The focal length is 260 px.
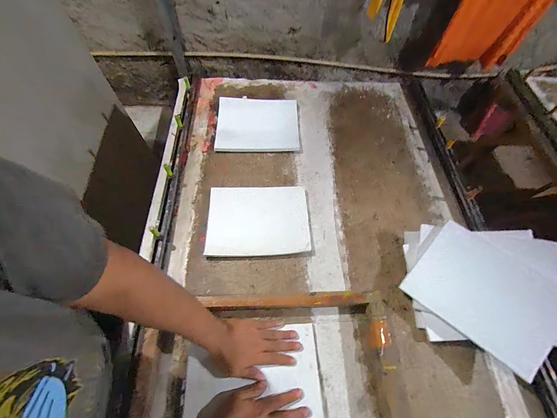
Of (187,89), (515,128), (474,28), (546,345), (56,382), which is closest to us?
(56,382)

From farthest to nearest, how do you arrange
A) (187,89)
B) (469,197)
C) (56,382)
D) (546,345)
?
(187,89) > (469,197) > (546,345) > (56,382)

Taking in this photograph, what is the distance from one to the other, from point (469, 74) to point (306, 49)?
3.340 feet

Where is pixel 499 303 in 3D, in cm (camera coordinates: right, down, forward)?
(47.2, 20.1, 55.6)

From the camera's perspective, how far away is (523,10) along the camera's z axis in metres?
1.259

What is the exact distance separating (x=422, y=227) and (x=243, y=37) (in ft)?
4.598

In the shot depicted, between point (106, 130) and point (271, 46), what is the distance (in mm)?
1008

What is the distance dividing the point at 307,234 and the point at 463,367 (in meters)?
0.434

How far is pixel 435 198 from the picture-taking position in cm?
75.1

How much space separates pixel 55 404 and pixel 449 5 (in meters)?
1.862

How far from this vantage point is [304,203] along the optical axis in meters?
0.731

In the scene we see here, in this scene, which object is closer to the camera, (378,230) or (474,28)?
(378,230)

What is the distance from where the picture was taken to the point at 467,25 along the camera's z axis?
1.325m

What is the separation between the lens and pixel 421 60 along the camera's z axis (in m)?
1.507

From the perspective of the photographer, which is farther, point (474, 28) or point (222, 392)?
point (474, 28)

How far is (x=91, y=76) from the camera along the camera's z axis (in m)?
1.045

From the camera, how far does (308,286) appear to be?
25.07 inches

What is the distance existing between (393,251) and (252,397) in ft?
1.522

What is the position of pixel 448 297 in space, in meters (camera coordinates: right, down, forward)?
(0.386, 0.200, 0.590)

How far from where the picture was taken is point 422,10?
1.334 metres

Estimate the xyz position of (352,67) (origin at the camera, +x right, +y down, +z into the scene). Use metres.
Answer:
(0.463, -0.882, 1.627)

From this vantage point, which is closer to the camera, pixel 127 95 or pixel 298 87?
pixel 298 87

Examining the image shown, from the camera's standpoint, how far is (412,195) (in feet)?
2.484
